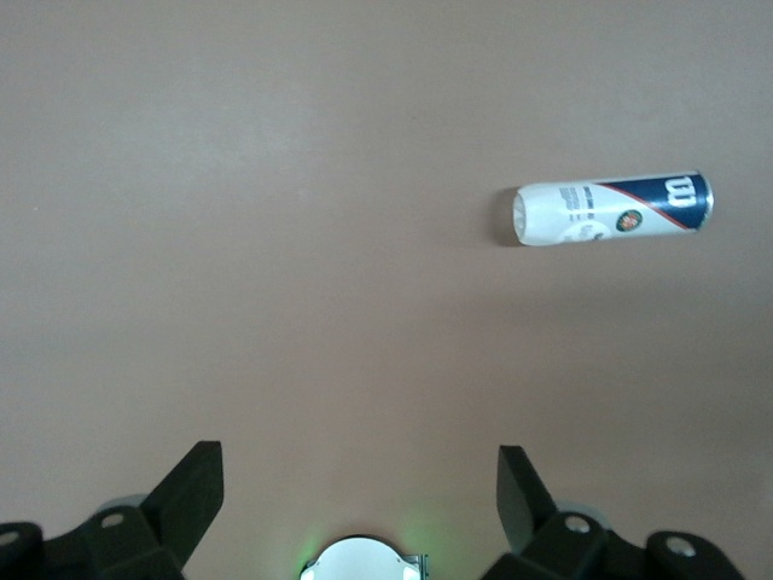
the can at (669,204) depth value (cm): 53.2
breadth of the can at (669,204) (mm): 68
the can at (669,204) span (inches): 8.7
